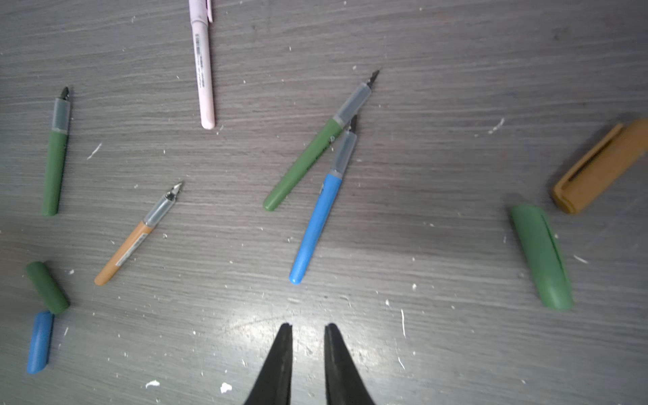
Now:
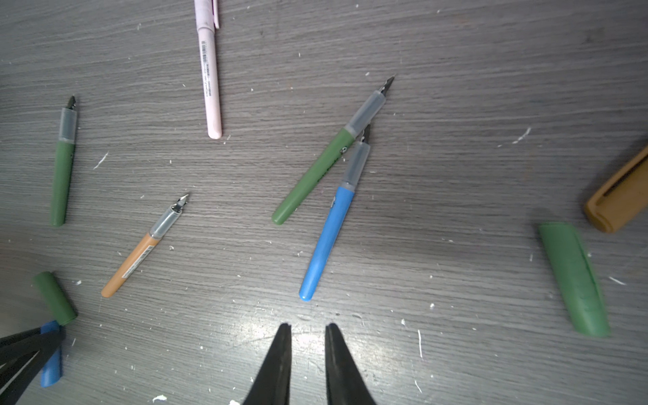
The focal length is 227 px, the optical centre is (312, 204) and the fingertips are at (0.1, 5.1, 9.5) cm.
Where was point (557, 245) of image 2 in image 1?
[528, 227]
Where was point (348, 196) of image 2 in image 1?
[336, 183]
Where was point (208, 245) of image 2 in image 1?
[201, 232]
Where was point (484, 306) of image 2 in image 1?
[462, 286]
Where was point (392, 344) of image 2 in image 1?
[377, 324]
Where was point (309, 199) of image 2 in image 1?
[299, 187]
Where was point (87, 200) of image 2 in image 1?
[80, 190]
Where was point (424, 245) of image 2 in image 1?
[407, 229]
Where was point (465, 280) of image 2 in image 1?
[445, 262]
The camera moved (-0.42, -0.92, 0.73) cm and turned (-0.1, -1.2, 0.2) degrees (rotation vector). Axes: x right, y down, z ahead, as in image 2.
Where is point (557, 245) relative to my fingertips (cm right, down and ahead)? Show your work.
In image 1: (528, 227)
Lens distortion: small
Without the rotation = (528, 227) rotated by (0.1, 1.2, -0.2) degrees = (537, 226)
Disparity in x = 537 - 557 = -20 px
Pixels from centre = 537 - 312 = 225 px
Depth = (focal length × move right - pixels from centre × move ahead) / disparity = (227 × (-0.42) - 225 × 0.73) / (-20) = (-95.34 - 164.25) / (-20) = -259.59 / (-20) = 13.0 cm
Right of the camera ≈ 14.1 cm
Down from the camera ≈ 2.2 cm
From the fingertips = (right, down, depth) - fingertips = (14.1, 2.2, 13.0) - (0.1, 5.1, 9.5) = (14.0, -2.9, 3.5) cm
Between the fingers? no
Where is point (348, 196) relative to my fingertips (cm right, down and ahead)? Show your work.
In image 1: (336, 183)
Lens distortion: small, but non-square pixels can throw off triangulation
Estimated depth ≈ 15.3 cm
Right of the camera = (x - centre x) × depth / focal length = (348 - 312) × 15.3 / 227 = 2.4 cm
Down from the camera = (y - centre y) × depth / focal length = (196 - 204) × 15.3 / 227 = -0.5 cm
From the fingertips = (right, down, depth) - fingertips = (2.4, -0.5, 15.3) - (0.1, 5.1, 9.5) = (2.3, -5.6, 5.8) cm
Between the fingers? no
